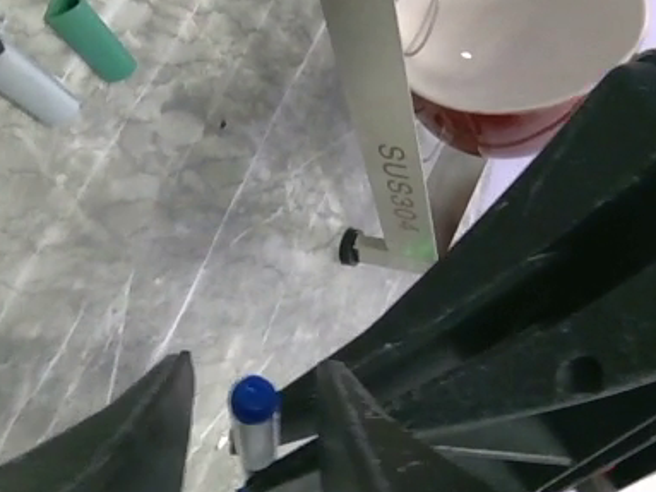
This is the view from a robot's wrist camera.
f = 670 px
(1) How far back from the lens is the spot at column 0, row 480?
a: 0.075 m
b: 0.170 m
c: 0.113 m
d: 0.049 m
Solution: a
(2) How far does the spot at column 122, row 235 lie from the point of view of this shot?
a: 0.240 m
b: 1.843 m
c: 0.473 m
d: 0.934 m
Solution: a
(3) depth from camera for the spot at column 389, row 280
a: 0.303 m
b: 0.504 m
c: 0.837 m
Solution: b
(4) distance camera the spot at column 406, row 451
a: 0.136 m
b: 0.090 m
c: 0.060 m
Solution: b
